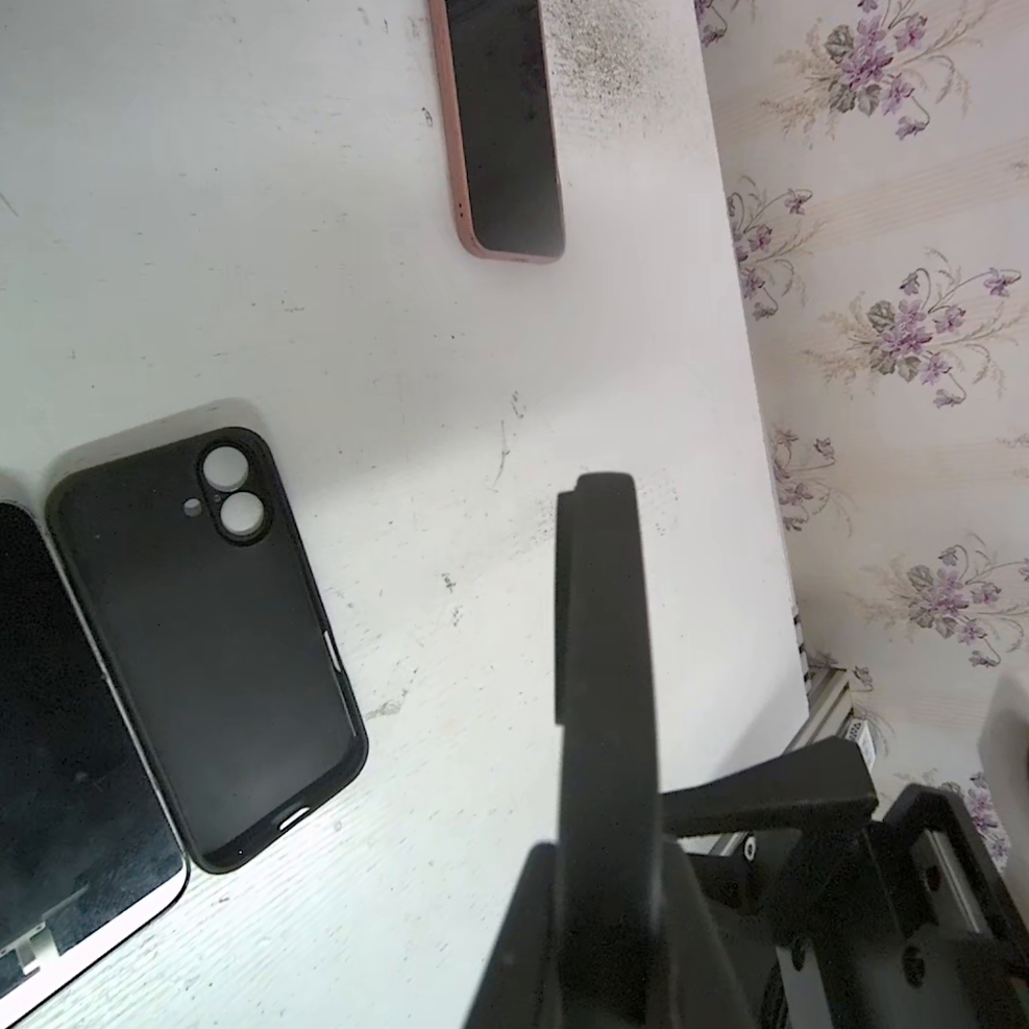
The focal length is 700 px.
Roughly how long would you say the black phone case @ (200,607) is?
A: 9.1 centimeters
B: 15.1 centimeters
B

